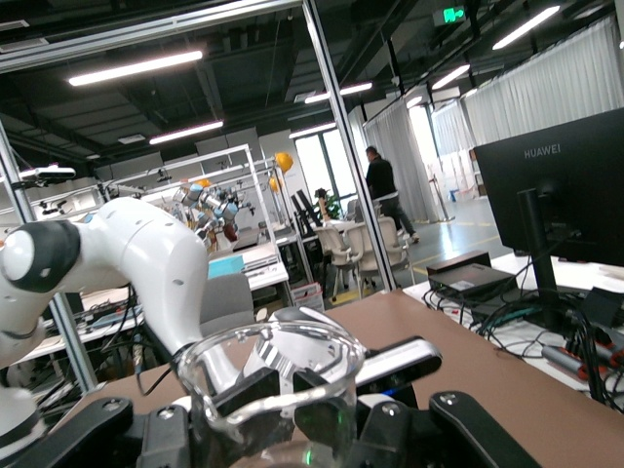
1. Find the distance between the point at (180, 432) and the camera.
10.1 cm
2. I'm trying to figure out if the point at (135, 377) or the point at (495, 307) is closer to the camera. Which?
the point at (495, 307)
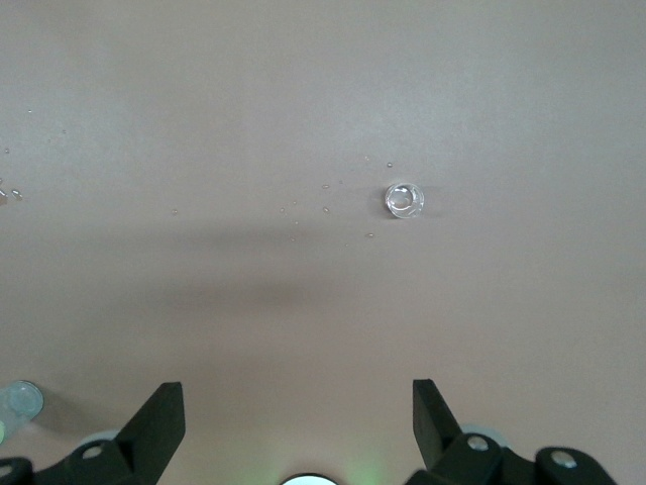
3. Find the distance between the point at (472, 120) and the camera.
57.9 cm
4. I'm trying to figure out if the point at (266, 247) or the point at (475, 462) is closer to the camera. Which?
the point at (475, 462)
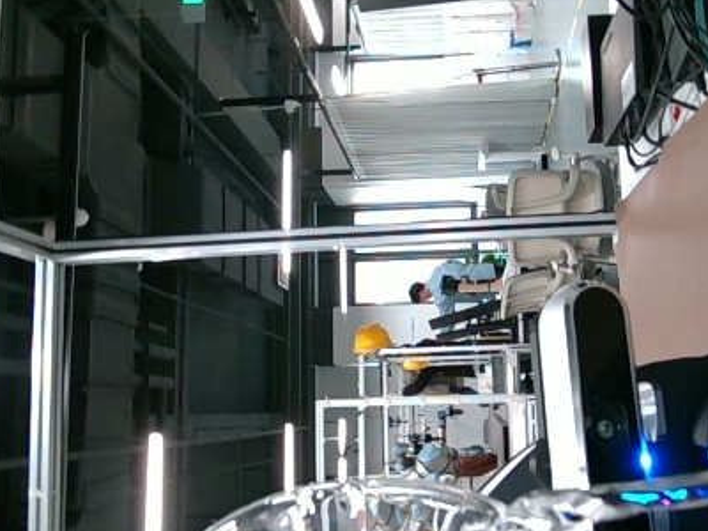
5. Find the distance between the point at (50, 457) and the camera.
138.7 cm
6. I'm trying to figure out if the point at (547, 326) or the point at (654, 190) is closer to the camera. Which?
the point at (547, 326)
